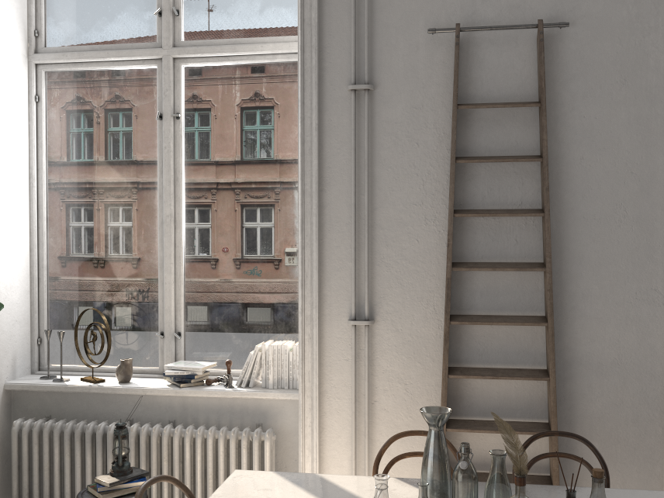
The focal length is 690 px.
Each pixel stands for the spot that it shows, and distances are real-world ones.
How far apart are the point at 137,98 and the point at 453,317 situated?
7.58ft

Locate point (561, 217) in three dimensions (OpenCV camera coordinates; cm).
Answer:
(110, -15, 327)

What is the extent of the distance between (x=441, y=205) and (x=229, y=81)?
5.08 feet

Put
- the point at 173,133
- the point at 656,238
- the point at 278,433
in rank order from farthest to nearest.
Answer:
the point at 173,133, the point at 278,433, the point at 656,238

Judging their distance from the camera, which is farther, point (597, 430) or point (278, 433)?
point (278, 433)

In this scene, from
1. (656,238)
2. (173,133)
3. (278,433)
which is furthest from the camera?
(173,133)

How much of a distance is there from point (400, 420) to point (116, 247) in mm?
2021

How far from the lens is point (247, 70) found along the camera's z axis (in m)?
4.05

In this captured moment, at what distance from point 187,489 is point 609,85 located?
2.57 metres

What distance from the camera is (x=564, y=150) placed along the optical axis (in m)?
3.26

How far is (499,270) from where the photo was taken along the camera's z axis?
3.22 m

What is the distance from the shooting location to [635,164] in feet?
10.5

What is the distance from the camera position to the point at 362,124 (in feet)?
11.2

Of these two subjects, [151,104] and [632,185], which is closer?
[632,185]

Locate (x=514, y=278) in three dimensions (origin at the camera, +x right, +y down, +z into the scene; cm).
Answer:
(88, 14, 331)

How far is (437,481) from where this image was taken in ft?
7.75

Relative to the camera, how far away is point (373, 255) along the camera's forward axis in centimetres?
342

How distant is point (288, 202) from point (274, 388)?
1062 millimetres

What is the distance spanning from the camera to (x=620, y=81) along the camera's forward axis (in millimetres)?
3215

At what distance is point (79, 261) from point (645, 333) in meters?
3.21

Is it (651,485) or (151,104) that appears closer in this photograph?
(651,485)

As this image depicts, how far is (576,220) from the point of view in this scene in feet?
10.7

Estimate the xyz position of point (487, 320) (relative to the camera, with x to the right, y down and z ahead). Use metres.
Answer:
(0.74, 0.34, 3.25)
